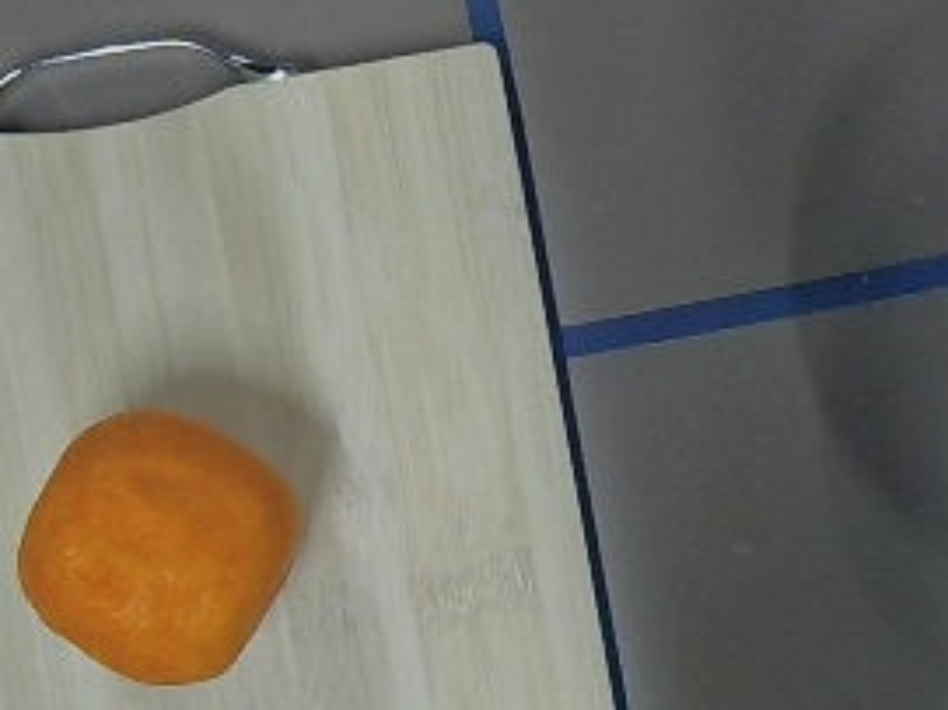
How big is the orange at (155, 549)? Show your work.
Real span: about 6.9 cm
Endpoints: (94, 659), (220, 433)
Span in the image = sqrt((220 - 94)^2 + (659 - 433)^2) = 259 px
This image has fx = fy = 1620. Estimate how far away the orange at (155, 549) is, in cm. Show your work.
Depth = focal length * real span / span in the image = 1620 * 6.9 / 259 = 43.2 cm
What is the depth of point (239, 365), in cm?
49.7
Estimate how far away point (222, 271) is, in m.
0.495
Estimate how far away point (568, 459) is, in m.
0.500
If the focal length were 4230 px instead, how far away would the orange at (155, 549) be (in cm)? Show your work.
Depth = focal length * real span / span in the image = 4230 * 6.9 / 259 = 112.7 cm
